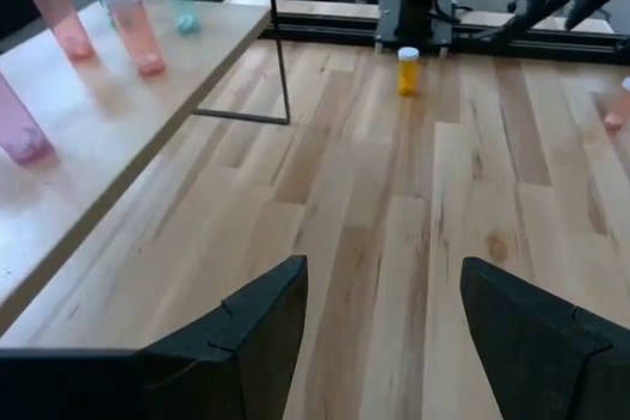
(1) From the camera's view, which way should the gripper move to reach the pink bottle at pixel (0, 111): left or right?
Solution: Left.
(2) In the camera view, which side of the salmon-pink medicine bottle at pixel (80, 51), left or right, faces away from the gripper?
Solution: Left.
(3) Measuring the gap starting at the salmon-pink medicine bottle at pixel (80, 51) and ending at the gripper, which direction would the ruler point, from the camera's view, right or left?
Solution: Right.
(4) If this image were split down the middle into two tiles, which tile would hold the pink bottle at pixel (0, 111), right or left?
Solution: Left.
